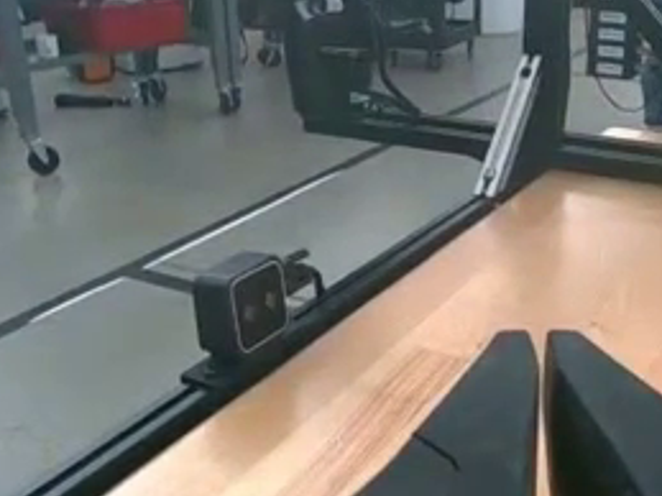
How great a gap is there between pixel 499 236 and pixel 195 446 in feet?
1.032

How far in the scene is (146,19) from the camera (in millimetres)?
4071

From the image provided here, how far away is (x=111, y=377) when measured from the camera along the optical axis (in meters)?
2.080

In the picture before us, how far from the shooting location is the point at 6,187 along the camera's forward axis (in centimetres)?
343.3

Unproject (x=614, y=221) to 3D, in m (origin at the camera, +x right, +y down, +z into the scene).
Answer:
(0.231, -0.022, 0.645)

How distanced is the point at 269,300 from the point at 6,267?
95.84 inches

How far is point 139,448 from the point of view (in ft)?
1.341

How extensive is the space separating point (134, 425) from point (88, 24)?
12.690 feet

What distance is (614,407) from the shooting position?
0.256ft

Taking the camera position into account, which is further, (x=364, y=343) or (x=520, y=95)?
(x=520, y=95)

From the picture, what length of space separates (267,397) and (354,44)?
518 millimetres

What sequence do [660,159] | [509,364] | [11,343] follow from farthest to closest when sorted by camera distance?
[11,343] → [660,159] → [509,364]

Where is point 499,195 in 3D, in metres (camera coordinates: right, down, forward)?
(0.150, -0.046, 0.718)

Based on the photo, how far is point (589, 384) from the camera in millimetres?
85

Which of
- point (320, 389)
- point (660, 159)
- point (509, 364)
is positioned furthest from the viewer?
point (660, 159)

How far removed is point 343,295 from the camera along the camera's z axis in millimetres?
543

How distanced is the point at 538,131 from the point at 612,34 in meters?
0.116

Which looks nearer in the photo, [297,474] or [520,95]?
[297,474]

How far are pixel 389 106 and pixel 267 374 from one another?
505 millimetres

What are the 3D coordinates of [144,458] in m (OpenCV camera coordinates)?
(-0.086, 0.100, 0.410)

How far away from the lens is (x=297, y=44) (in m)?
0.843

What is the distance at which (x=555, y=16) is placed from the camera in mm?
740
